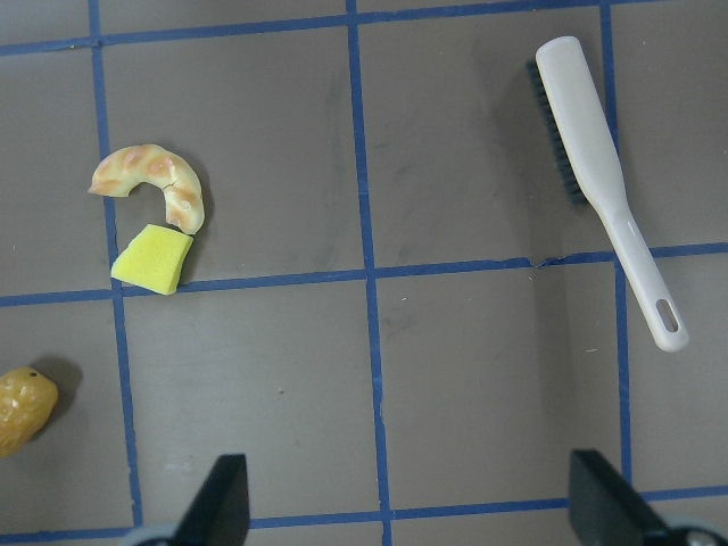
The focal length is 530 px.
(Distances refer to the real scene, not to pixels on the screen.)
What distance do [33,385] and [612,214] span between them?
536 millimetres

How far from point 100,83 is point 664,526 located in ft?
1.810

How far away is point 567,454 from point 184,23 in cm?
55.3

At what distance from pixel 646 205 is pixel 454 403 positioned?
264 mm

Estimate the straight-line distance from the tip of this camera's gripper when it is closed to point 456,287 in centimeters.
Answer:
35.6

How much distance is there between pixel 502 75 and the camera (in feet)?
1.616

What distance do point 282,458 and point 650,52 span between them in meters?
0.523

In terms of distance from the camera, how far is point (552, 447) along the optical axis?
1.688 ft

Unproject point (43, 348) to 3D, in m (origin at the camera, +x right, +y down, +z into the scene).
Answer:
(-0.321, 0.078, 0.514)

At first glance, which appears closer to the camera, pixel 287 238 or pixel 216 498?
pixel 216 498

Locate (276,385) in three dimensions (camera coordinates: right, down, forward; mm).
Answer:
(-92, 113, 514)

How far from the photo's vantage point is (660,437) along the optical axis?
0.513 meters

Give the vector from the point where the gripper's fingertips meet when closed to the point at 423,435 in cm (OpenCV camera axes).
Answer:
(4.1, 10.2, 35.5)

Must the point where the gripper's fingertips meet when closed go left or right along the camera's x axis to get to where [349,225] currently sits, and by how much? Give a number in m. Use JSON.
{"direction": "left", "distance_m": 0.031}

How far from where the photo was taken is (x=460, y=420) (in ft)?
1.686

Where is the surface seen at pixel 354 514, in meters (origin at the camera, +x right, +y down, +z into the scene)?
(-0.016, 0.243, 0.521)

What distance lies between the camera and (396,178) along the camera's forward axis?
500 millimetres

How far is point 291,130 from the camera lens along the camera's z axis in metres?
0.498

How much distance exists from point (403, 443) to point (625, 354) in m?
0.232

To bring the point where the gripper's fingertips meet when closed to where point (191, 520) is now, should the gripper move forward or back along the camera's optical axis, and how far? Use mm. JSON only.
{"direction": "back", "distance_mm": 48}

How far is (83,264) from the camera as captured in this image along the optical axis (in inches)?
20.04

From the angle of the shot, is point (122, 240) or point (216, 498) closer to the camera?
point (216, 498)

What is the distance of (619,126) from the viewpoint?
0.494 m

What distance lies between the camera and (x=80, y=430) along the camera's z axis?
518mm
